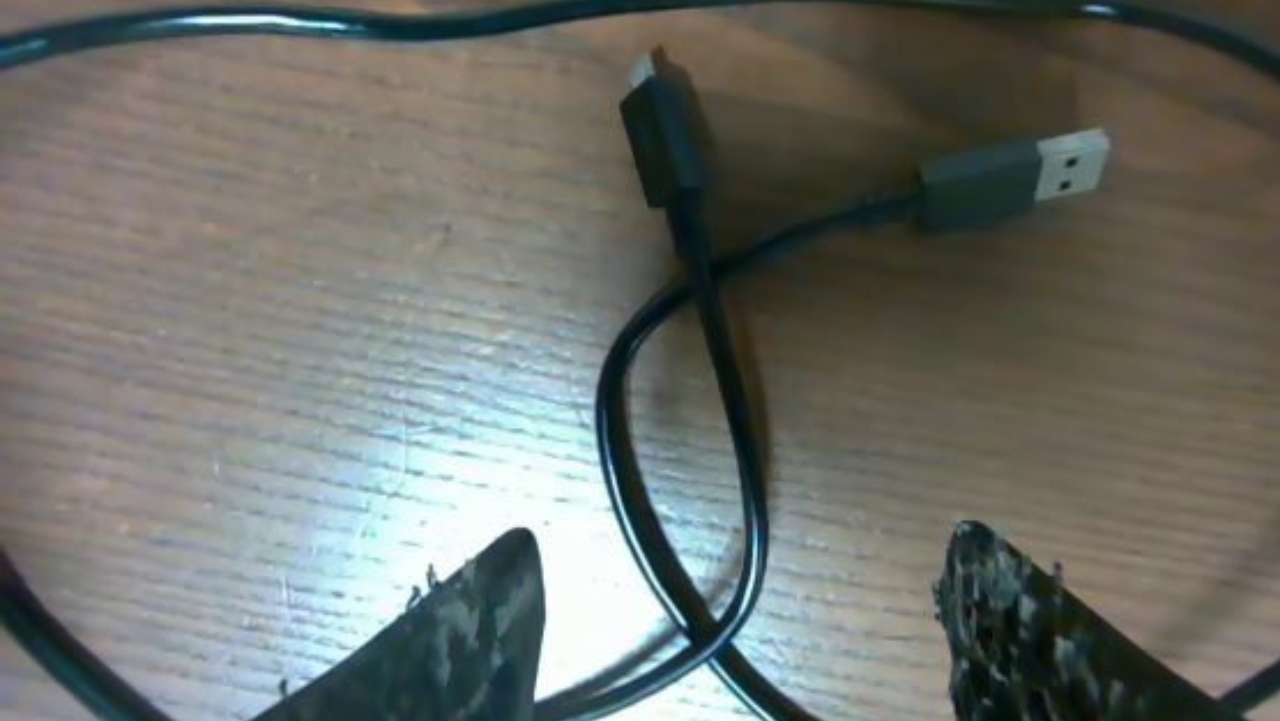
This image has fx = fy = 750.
The physical width of the USB plug at (1016, 173) comes out to 1.4 cm.
The camera is separated from the USB plug at (1016, 173) by 14.1 cm.
Along the camera's viewing axis, the small plug at (664, 127) is 13.4 cm out.
